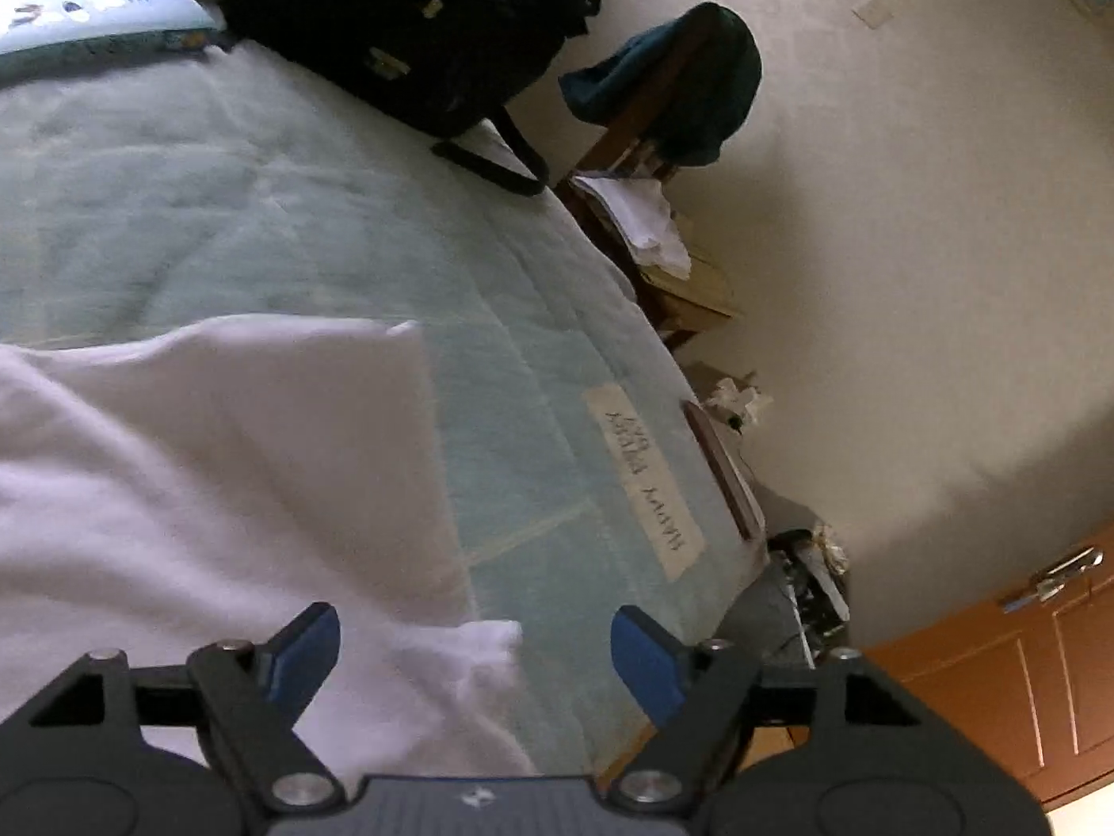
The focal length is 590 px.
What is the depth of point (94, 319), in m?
0.219
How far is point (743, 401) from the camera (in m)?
1.423
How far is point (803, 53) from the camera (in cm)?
104.9
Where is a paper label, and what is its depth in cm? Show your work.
Location: (642, 481)
Edge pixels: (603, 385), (689, 568)
Size in pixels = √((689 - 603)² + (568 - 385)²) = 202 px
Real size ≈ 16.5 cm
Depth = focal length · real size / size in pixels = 590 · 16.5 / 202 = 48.2 cm
